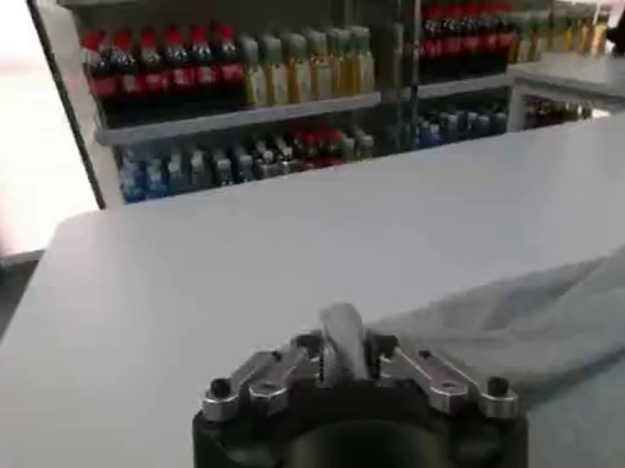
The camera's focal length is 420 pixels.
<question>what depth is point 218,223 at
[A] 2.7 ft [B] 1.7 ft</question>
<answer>B</answer>
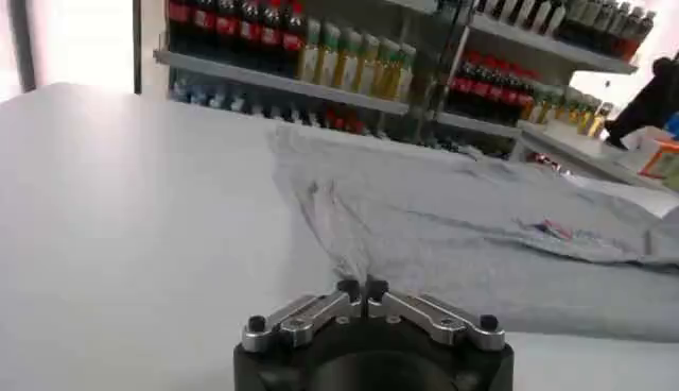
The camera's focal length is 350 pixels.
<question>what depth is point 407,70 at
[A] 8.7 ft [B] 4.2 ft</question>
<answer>B</answer>
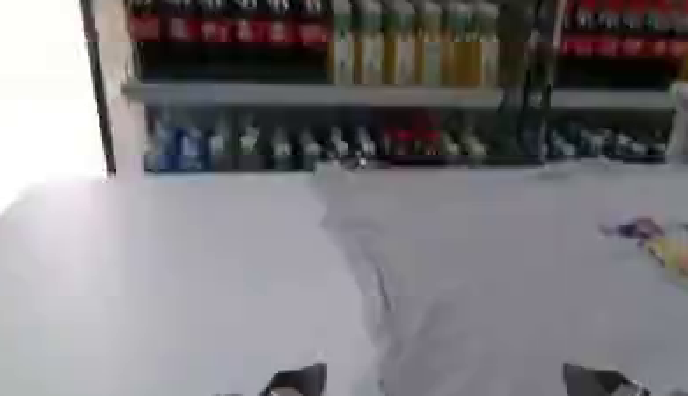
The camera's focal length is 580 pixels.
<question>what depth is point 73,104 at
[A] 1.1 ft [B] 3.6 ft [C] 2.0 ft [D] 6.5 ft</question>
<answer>D</answer>
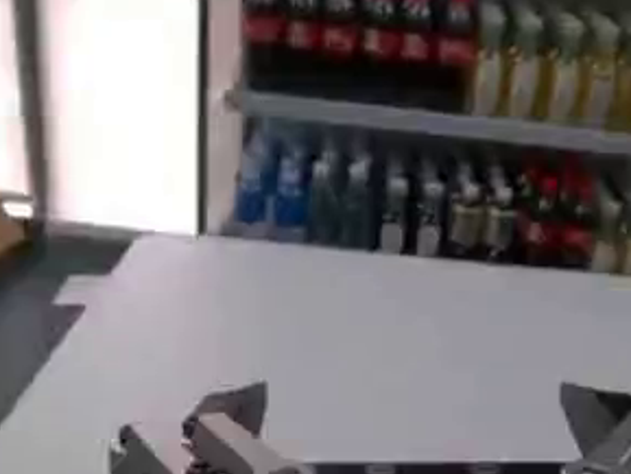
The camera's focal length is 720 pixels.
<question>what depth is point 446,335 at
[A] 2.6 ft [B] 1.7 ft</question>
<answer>B</answer>
